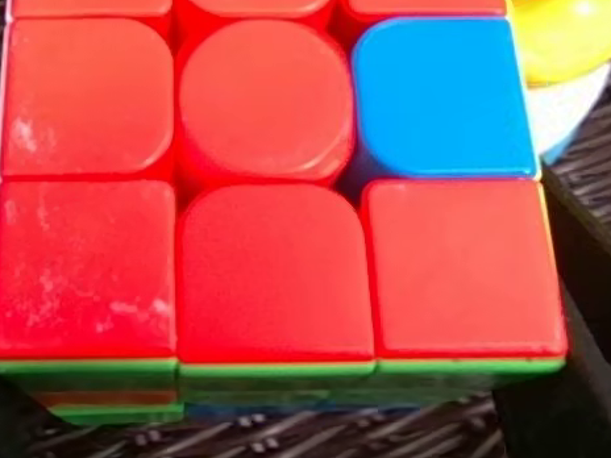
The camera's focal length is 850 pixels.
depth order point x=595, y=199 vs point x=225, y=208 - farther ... point x=595, y=199
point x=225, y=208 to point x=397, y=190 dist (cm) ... 1.8
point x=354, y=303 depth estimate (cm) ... 8.8
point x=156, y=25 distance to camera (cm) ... 9.3
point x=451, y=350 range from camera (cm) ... 8.9
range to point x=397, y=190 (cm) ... 9.2
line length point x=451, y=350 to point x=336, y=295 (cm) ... 1.2
